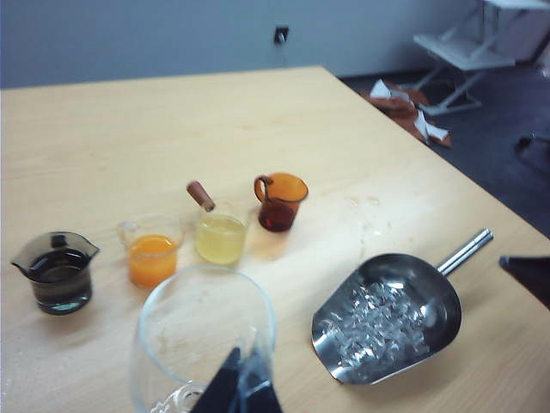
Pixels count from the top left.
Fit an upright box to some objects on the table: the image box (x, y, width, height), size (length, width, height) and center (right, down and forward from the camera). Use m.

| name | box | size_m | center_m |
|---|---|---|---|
| dark glass pitcher | [11, 231, 89, 84] | [0.058, 0.054, 0.060] | [-0.203, 0.067, 0.376] |
| orange juice cup | [117, 213, 66, 75] | [0.061, 0.060, 0.053] | [-0.129, 0.051, 0.423] |
| metal ice scoop | [312, 229, 181, 155] | [0.243, 0.117, 0.058] | [0.157, 0.111, 0.449] |
| amber glass cup | [254, 173, 55, 59] | [0.070, 0.057, 0.062] | [0.000, -0.005, 0.520] |

